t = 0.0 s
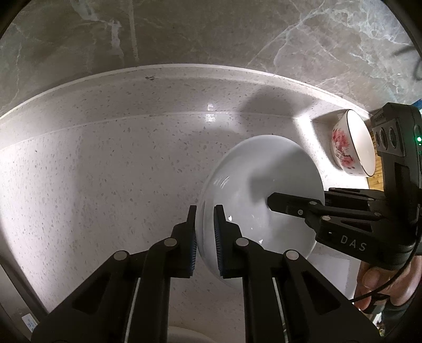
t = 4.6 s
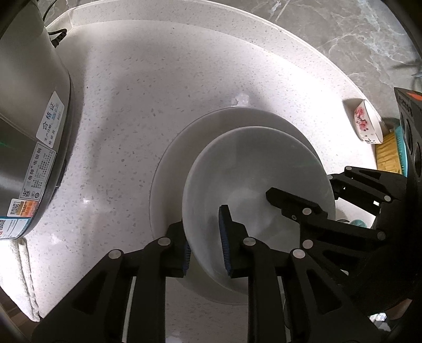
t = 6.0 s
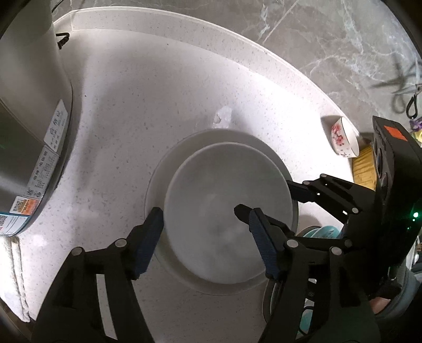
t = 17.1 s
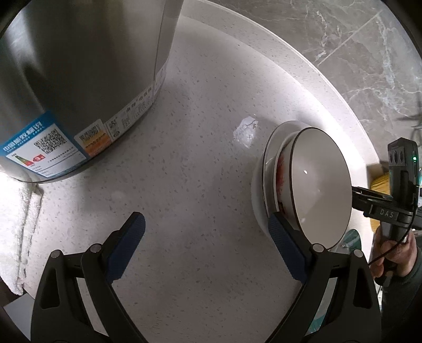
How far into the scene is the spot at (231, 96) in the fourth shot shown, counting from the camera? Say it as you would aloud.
Two hundred seventy-one millimetres
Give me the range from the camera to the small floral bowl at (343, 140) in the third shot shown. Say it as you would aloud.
Three hundred thirty-seven millimetres
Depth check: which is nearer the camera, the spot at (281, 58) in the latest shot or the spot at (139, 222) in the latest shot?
The spot at (139, 222) in the latest shot
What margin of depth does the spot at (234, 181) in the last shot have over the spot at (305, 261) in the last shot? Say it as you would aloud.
One hundred sixty-nine millimetres
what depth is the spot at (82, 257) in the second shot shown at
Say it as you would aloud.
One hundred fifty-five millimetres
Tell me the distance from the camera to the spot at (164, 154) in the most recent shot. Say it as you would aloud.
Two hundred eight millimetres
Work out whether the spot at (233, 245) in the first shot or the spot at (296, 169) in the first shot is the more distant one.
The spot at (296, 169) in the first shot
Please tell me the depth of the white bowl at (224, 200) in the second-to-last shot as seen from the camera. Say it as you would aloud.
One hundred forty-seven millimetres
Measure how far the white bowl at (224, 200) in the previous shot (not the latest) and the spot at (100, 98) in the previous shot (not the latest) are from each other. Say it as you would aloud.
Two hundred sixty-seven millimetres
